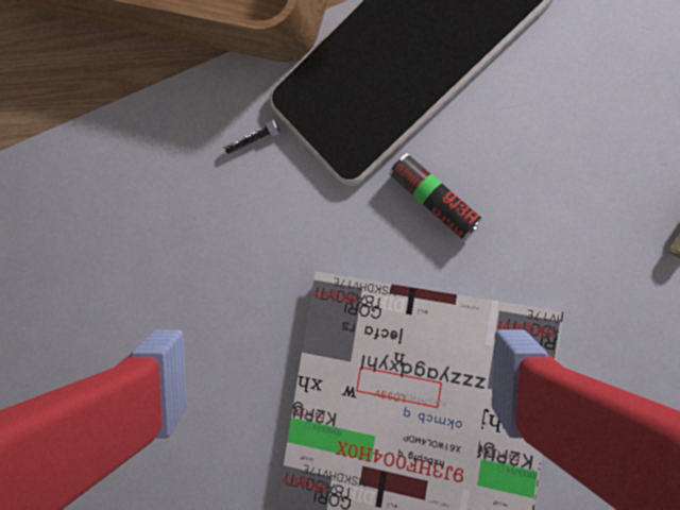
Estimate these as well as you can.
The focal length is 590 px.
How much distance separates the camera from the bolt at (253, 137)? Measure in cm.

about 31.7 cm

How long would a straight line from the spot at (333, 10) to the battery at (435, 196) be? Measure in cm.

about 12.0 cm

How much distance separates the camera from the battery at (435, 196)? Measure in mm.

about 286 mm

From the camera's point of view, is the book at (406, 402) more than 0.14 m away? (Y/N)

Y

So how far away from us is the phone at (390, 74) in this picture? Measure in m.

about 0.301 m

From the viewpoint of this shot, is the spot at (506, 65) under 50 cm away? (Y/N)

Y

